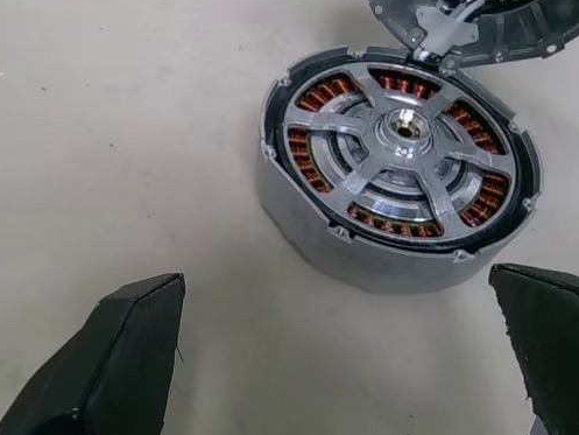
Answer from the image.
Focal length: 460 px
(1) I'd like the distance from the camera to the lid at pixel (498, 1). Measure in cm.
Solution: 15.2
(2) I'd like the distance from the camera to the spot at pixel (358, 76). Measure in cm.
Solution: 15.9
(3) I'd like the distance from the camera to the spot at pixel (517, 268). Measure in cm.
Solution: 9.5
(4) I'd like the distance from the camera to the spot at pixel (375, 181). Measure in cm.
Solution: 13.7
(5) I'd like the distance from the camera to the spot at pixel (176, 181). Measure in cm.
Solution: 15.4
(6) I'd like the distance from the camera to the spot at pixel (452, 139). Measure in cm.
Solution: 15.1
